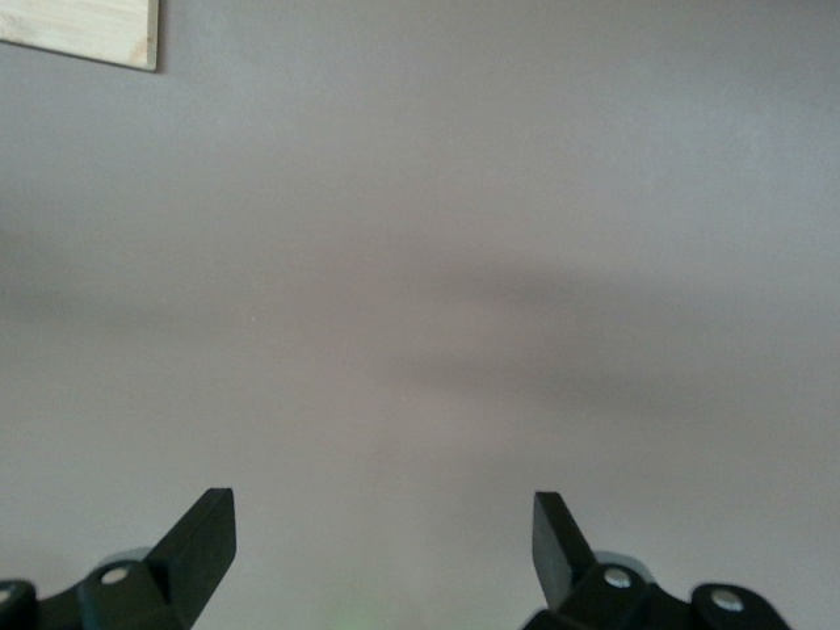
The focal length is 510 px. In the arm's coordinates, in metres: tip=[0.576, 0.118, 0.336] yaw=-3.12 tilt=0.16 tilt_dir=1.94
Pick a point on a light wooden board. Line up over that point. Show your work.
Light wooden board: pixel (114, 32)
Going straight down, the gripper lands at: (388, 286)
Offset right in the picture ≈ -0.215 m
Offset up in the picture ≈ 0.219 m
Picture right, in the arm's axes = (cos(yaw), sin(yaw)) = (cos(-3.12), sin(-3.12)) = (-1.000, -0.022)
Picture up, in the arm's axes = (-sin(yaw), cos(yaw)) = (0.022, -1.000)
Move = offset right × picture right + offset up × picture up = -0.215 × (-1.000, -0.022) + 0.219 × (0.022, -1.000) = (0.220, -0.214) m
Goal = tip + move = (0.576, 0.118) + (0.220, -0.214) = (0.796, -0.096) m
Distance to move = √(0.220² + (-0.214)²) = 0.307 m
Lined up to begin with (within 0.02 m)? 0.307 ≥ 0.02, so no
